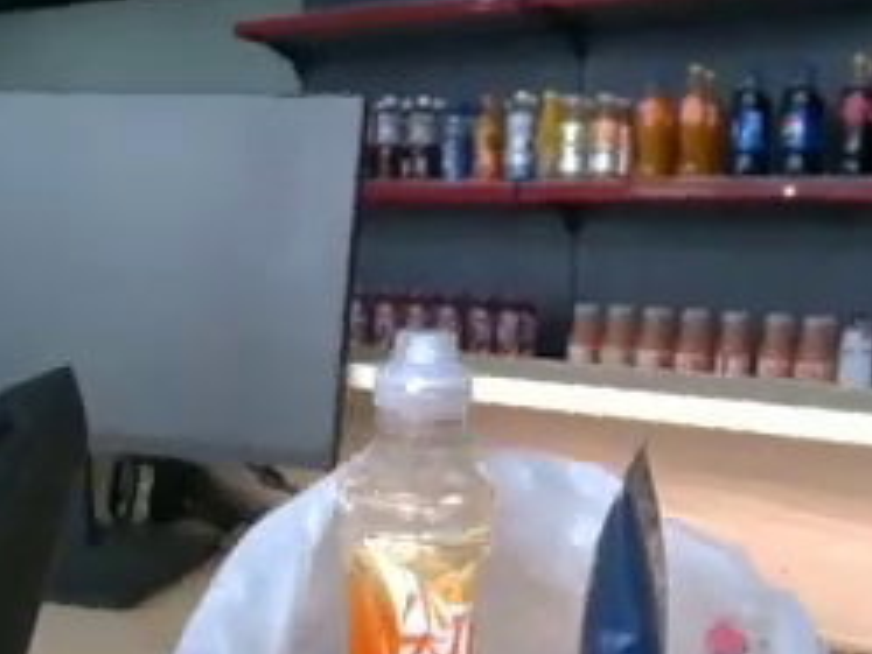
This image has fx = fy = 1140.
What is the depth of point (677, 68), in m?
2.210
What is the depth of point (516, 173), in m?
2.248
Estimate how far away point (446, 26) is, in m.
2.365
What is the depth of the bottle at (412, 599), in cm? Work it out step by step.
Physical size ≈ 5.0 cm
Edge pixels: (348, 599), (474, 599)
Apparent size = 474 - 348 = 126 px
Depth = focal length × physical size / apparent size = 1140 × 5.0 / 126 = 45.2 cm
